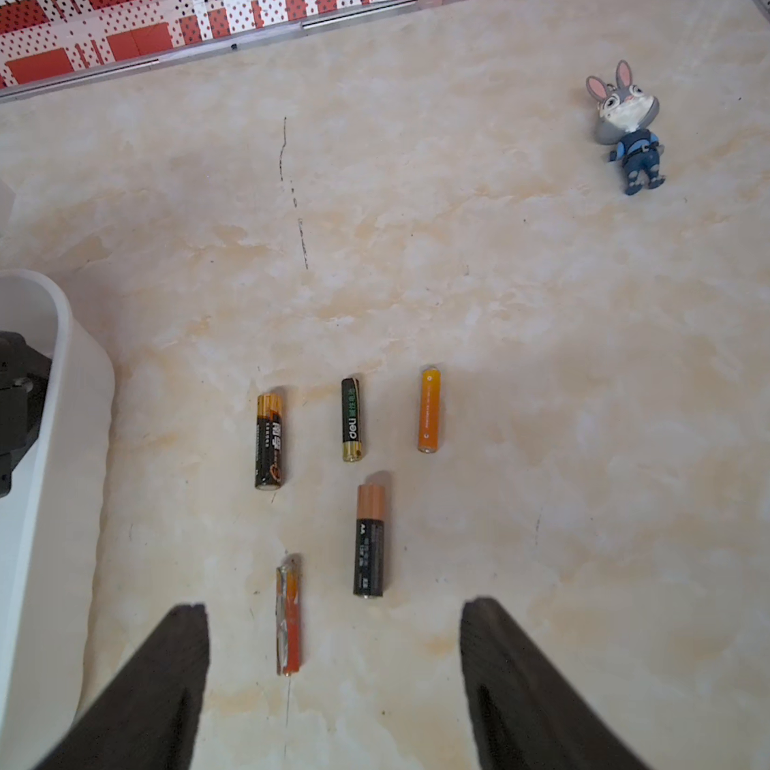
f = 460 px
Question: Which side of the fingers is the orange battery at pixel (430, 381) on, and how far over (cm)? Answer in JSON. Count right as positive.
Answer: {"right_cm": 5.5}

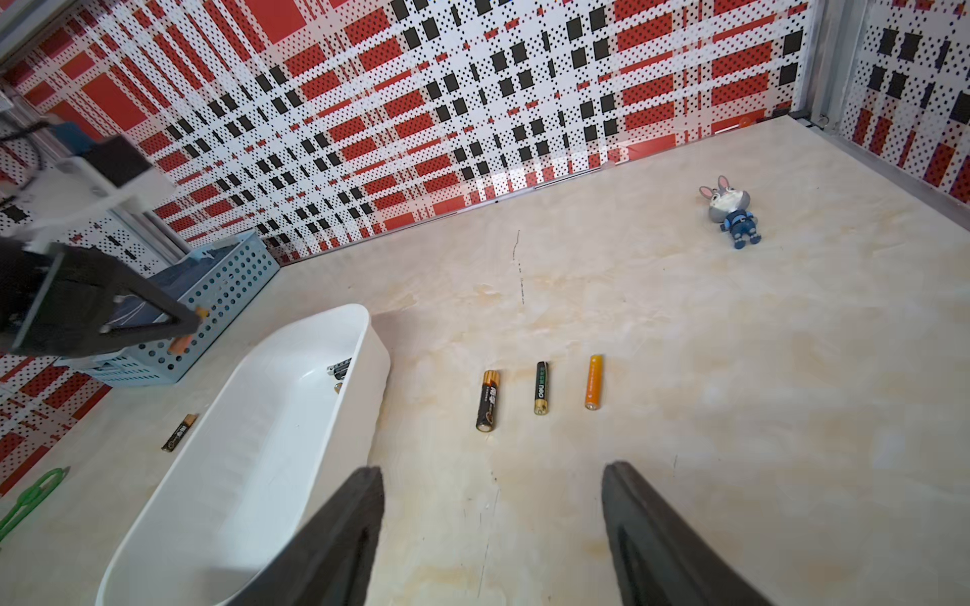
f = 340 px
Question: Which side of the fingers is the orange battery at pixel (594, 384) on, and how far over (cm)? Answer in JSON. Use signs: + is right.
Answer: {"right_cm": 8.2}

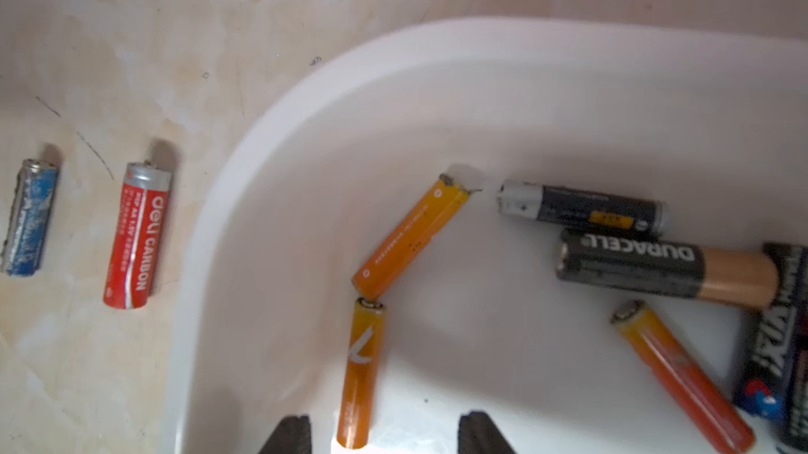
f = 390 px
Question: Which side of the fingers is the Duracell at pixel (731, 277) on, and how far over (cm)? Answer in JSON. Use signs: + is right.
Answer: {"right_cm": 8.8}

